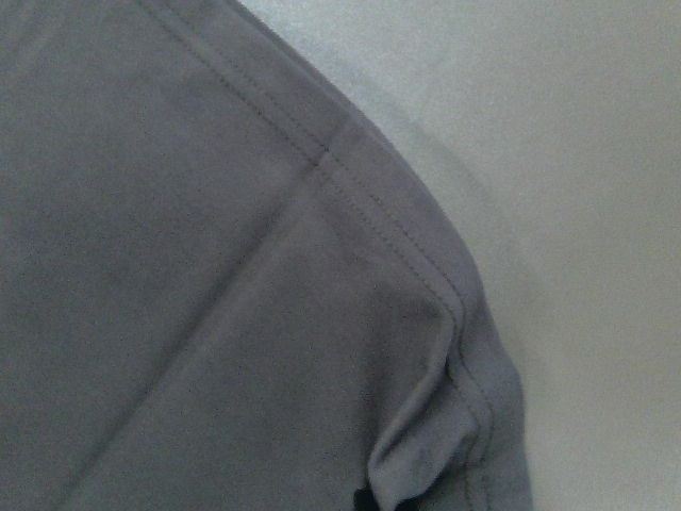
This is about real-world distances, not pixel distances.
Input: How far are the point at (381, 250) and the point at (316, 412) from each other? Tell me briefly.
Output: Best guess: 2.3 inches.
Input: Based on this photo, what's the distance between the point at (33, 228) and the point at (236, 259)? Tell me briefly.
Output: ~3.0 inches
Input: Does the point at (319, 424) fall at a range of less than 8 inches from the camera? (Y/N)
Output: Y.
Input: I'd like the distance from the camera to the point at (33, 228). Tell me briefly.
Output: Looks like 7.0 inches.
